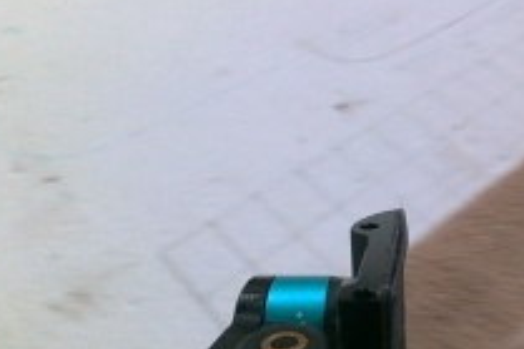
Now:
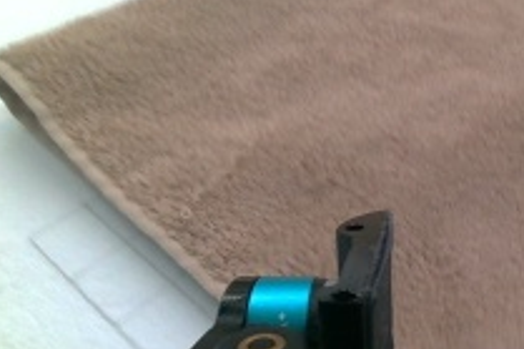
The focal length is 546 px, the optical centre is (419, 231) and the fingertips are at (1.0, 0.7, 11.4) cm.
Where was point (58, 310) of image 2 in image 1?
[189, 328]
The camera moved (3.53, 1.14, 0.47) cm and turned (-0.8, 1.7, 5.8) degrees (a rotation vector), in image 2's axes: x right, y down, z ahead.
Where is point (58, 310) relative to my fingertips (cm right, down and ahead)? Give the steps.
In image 1: (189, 328)
Lens distortion: small
Corrected for the turn = (189, 328) rotated by (0.8, -1.7, -5.8) degrees = (181, 345)
Shift in x = 181 − 58 = 123 px
Pixels from centre = 181 − 419 = -238 px
Depth = (focal length × move right − pixels from centre × move ahead) / shift = (546 × 3.53 − (-238) × 0.47) / 123 = (1927.38 − (-111.86)) / 123 = 2039.24 / 123 = 16.6 cm
Right of the camera = (x − centre x) × depth / focal length = (58 − 419) × 16.6 / 546 = -11.0 cm
Down from the camera = (y − centre y) × depth / focal length = (310 − 231) × 16.6 / 546 = 2.4 cm
From the fingertips = (right, down, depth) − fingertips = (-11.0, 2.4, 16.6) − (1.0, 0.7, 11.4) = (-12.0, 1.7, 5.2) cm
Between the fingers? no
